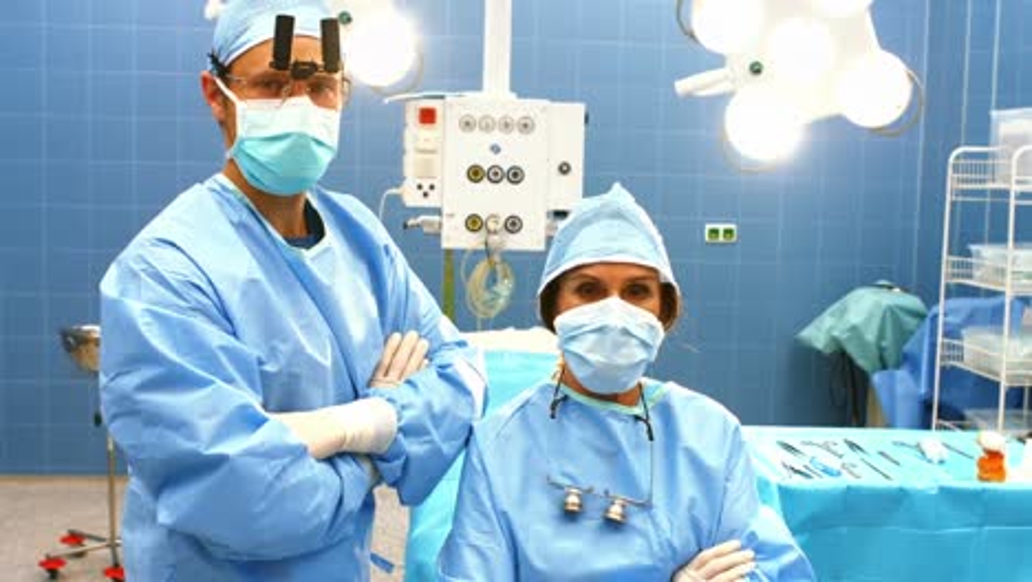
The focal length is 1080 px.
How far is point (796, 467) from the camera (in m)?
2.355
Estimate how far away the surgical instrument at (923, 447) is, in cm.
253.3
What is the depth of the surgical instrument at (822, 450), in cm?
259.6
